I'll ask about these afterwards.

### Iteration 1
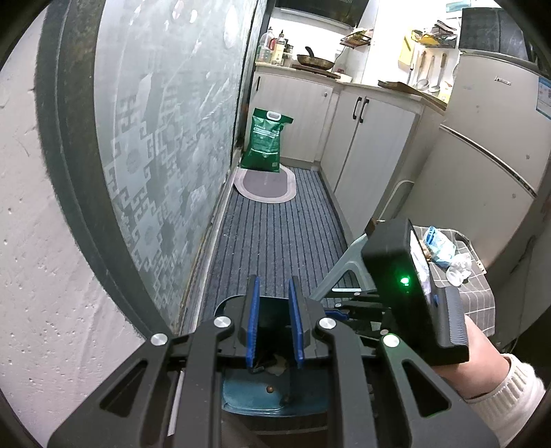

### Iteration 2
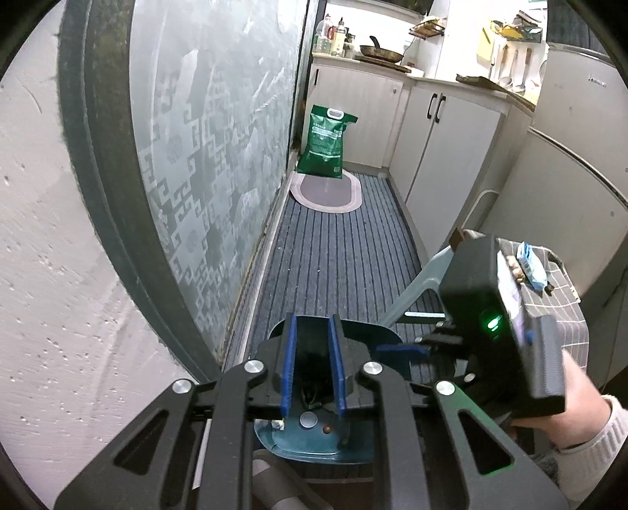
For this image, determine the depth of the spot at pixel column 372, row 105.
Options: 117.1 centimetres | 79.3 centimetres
117.1 centimetres
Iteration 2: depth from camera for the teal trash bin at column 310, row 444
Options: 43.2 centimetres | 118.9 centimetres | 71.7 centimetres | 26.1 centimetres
43.2 centimetres
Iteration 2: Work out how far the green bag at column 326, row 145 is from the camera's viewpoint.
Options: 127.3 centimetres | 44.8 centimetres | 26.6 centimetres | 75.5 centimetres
127.3 centimetres
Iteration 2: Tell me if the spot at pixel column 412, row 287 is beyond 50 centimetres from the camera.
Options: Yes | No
No
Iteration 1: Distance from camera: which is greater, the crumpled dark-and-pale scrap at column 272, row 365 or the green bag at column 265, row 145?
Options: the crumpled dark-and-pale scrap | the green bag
the green bag
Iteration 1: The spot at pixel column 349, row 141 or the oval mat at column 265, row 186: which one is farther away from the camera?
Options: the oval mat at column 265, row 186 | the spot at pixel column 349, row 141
the oval mat at column 265, row 186
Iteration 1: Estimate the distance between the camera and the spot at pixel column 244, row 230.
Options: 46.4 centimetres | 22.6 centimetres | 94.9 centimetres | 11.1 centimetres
94.9 centimetres
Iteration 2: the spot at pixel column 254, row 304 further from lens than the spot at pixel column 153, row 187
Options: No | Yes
Yes
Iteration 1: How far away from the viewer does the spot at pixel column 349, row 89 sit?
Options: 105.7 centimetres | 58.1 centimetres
105.7 centimetres
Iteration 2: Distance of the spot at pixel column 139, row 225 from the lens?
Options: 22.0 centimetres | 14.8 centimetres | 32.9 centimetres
14.8 centimetres
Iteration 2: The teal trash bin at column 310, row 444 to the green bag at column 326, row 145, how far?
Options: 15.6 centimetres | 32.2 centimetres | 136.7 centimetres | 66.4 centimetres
136.7 centimetres
